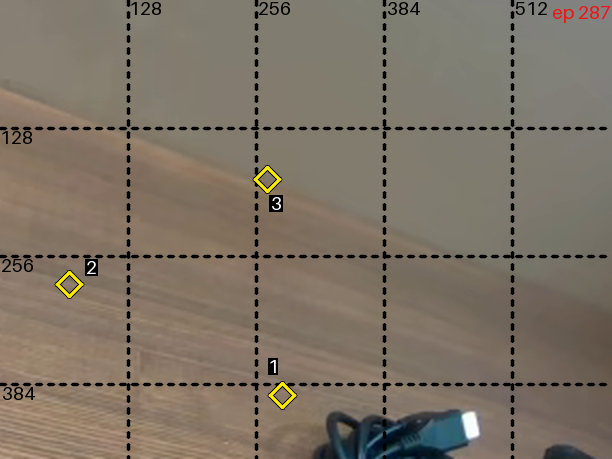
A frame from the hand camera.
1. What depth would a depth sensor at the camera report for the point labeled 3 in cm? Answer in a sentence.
I'd estimate 66.5 centimetres.
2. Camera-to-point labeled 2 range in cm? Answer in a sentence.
I'd estimate 39.6 centimetres.
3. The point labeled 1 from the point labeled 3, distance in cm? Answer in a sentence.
My estimate is 29.1 centimetres.
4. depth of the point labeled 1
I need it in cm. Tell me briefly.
Close to 41.5 centimetres.
